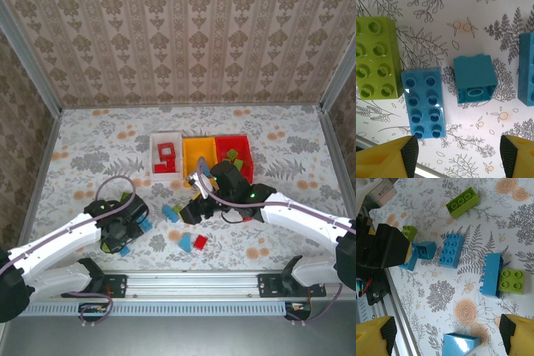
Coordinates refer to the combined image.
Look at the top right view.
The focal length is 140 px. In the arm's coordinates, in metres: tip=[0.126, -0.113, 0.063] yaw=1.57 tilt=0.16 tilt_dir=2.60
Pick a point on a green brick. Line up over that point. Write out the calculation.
Green brick: at (369, 57)
Where the gripper would land: (453, 106)
Error right in the image ≈ -0.064 m
Error up in the image ≈ 0.052 m
Image right, in the arm's axes = (cos(yaw), sin(yaw)) = (cos(1.57), sin(1.57)) = (0.001, 1.000)
Image up, in the arm's axes = (-sin(yaw), cos(yaw)) = (-1.000, 0.001)
Move = error right · image right + error up · image up = -0.064 · (0.001, 1.000) + 0.052 · (-1.000, 0.001) = (-0.052, -0.064) m
Goal = tip + move = (0.126, -0.113) + (-0.052, -0.064) = (0.074, -0.177) m
Length of the move = √((-0.052)² + (-0.064)²) = 0.082 m
Lined up before the move (within 0.02 m)? 0.082 ≥ 0.02, so no
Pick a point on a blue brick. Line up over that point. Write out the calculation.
Blue brick: at (423, 107)
Where the gripper would land: (453, 106)
Error right in the image ≈ -0.027 m
Error up in the image ≈ 0.008 m
Image right, in the arm's axes = (cos(yaw), sin(yaw)) = (cos(1.57), sin(1.57)) = (0.001, 1.000)
Image up, in the arm's axes = (-sin(yaw), cos(yaw)) = (-1.000, 0.001)
Move = error right · image right + error up · image up = -0.027 · (0.001, 1.000) + 0.008 · (-1.000, 0.001) = (-0.008, -0.027) m
Goal = tip + move = (0.126, -0.113) + (-0.008, -0.027) = (0.118, -0.140) m
Length of the move = √((-0.008)² + (-0.027)²) = 0.028 m
Lined up before the move (within 0.02 m)? 0.028 ≥ 0.02, so no
